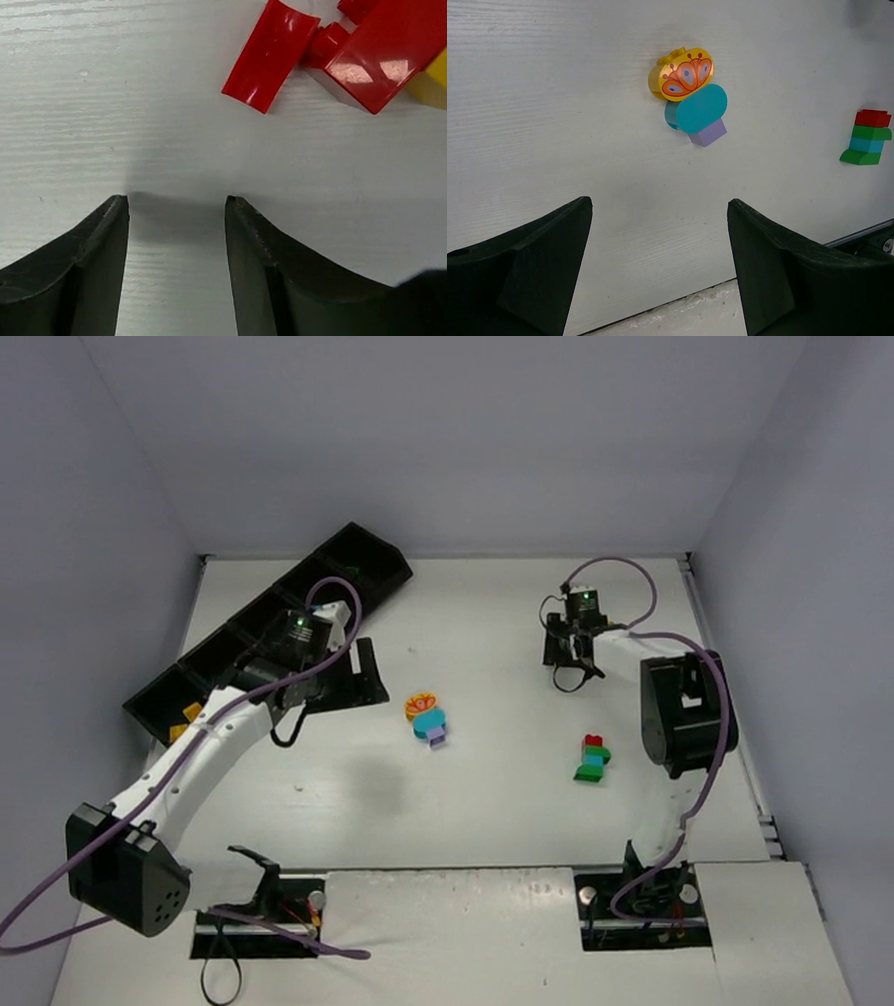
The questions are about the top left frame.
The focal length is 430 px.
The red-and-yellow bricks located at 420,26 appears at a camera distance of 109 millimeters.
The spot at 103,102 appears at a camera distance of 143 millimeters.
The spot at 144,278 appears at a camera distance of 159 millimeters.
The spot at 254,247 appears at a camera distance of 99 millimeters.
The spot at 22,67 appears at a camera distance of 140 millimeters.
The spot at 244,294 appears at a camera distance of 104 millimeters.
